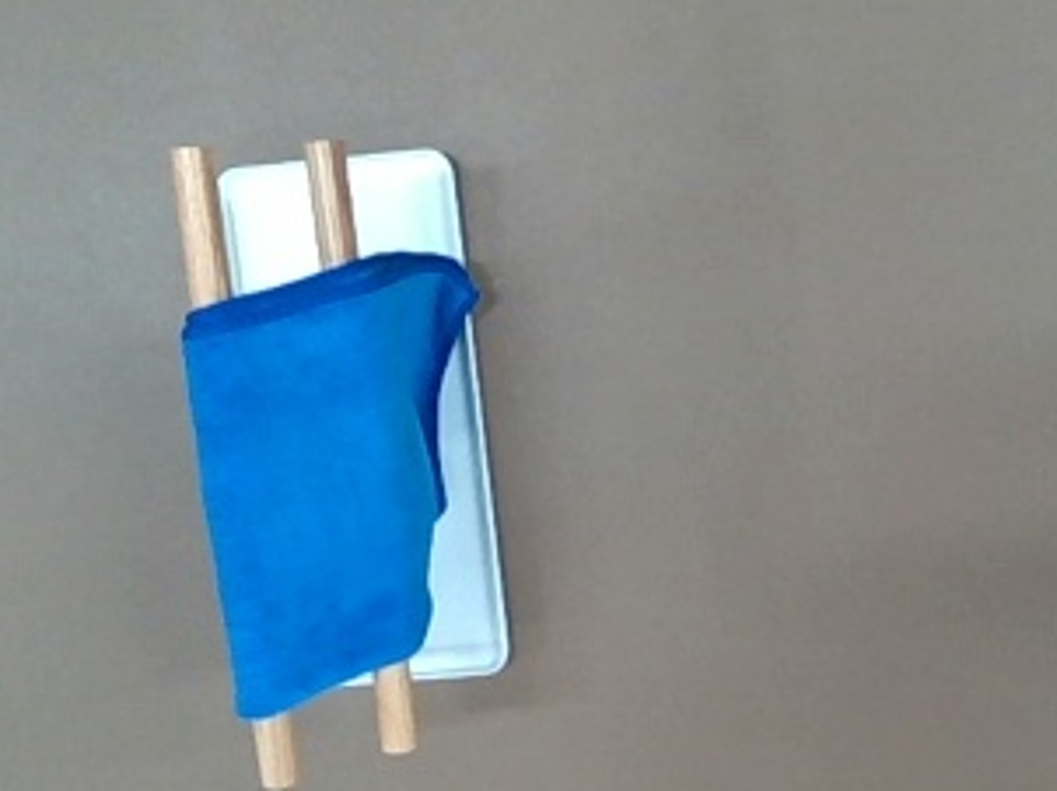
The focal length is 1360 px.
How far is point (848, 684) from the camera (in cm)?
63.6
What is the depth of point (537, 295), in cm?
61.1
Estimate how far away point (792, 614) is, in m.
0.631
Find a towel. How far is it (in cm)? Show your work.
Pixel: (316, 372)
Edge pixels: (321, 273), (378, 665)
Apparent size = sqrt((378 - 321)^2 + (665 - 273)^2) = 396 px
Actual size ≈ 15.3 cm
Depth = focal length * actual size / apparent size = 1360 * 15.3 / 396 = 52.5 cm
